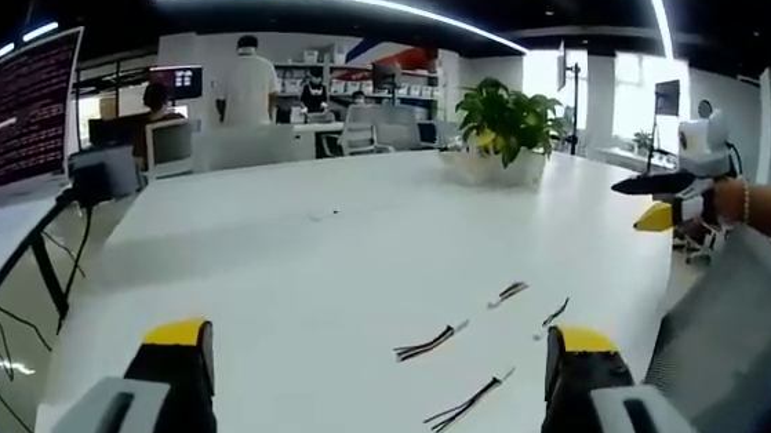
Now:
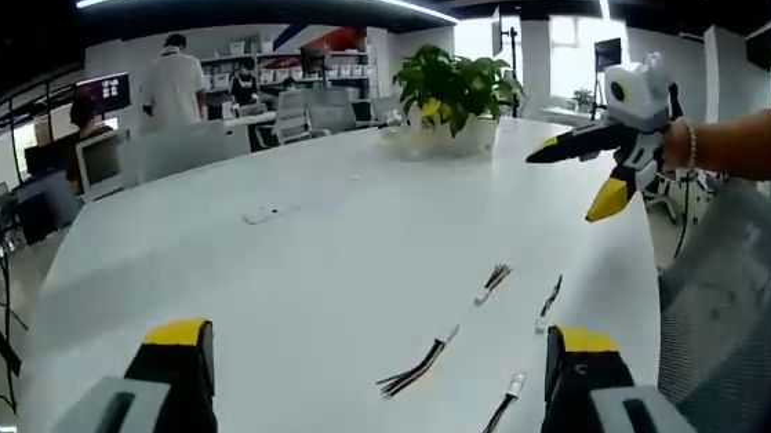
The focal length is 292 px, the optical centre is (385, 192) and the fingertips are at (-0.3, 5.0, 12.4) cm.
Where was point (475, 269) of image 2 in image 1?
[494, 282]
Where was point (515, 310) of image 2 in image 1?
[520, 319]
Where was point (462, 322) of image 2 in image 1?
[473, 318]
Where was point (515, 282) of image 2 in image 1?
[526, 296]
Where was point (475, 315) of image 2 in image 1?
[486, 315]
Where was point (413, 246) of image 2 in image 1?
[448, 255]
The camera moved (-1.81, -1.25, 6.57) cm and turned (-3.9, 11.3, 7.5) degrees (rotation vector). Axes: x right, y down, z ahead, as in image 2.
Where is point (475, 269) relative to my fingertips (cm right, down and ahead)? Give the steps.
Match in image 1: (494, 282)
Lens distortion: too large to triangulate
Estimated depth ≈ 32.4 cm
Right of the camera ≈ 10.6 cm
Down from the camera ≈ 9.1 cm
Offset = (right, down, depth) − fingertips = (10.6, 9.1, 32.4) − (-0.3, 5.0, 12.4) = (10.9, 4.1, 20.0) cm
Would the fingertips close on that exact spot? no
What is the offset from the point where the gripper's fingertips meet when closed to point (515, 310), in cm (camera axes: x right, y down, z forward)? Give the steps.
Match in image 1: (520, 319)
Lens distortion: too large to triangulate
Estimated depth ≈ 25.1 cm
Right of the camera ≈ 12.9 cm
Down from the camera ≈ 11.7 cm
Offset = (right, down, depth) − fingertips = (12.9, 11.7, 25.1) − (-0.3, 5.0, 12.4) = (13.2, 6.7, 12.7) cm
Would the fingertips close on that exact spot? no
